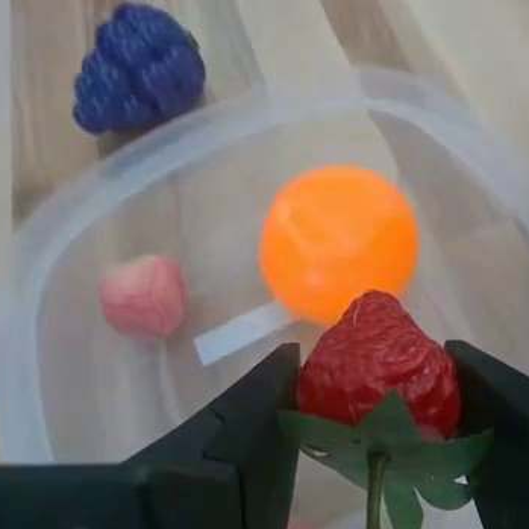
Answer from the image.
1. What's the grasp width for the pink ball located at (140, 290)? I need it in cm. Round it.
Approximately 3 cm
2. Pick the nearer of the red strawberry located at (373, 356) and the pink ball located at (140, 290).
The red strawberry
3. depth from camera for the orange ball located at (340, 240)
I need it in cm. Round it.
Approximately 15 cm
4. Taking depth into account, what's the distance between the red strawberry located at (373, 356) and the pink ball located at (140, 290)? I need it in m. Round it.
Approximately 0.11 m
